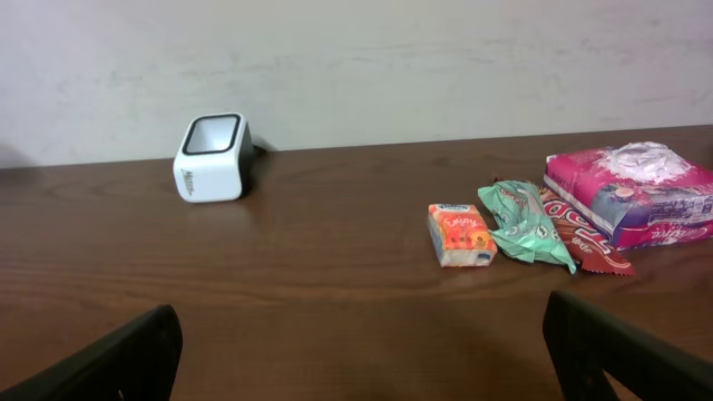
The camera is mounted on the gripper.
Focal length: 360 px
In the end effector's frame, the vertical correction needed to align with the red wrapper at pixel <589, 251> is 10.6 centimeters down.
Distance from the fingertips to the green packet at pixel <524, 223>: 30.1 centimeters.
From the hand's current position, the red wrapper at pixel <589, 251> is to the right.
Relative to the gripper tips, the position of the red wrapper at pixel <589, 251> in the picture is higher.
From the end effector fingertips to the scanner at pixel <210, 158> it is 42.3 centimeters.
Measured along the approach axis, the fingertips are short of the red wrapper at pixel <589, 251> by 20.5 centimeters.
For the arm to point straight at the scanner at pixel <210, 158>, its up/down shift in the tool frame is 7.5 centimeters down.
